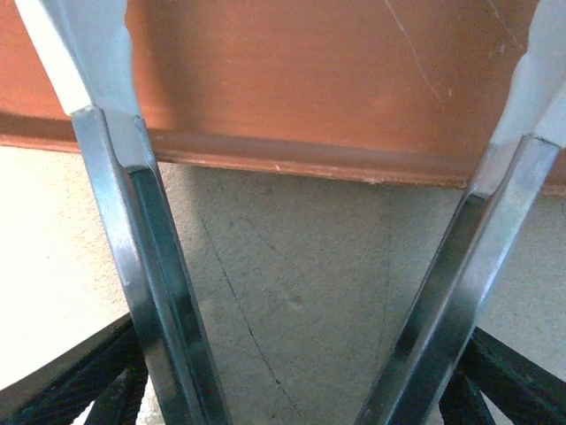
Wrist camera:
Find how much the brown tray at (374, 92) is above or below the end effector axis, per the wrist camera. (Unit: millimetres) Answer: Up by 58 mm.
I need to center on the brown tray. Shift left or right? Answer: Right.
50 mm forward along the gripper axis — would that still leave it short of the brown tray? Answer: No.
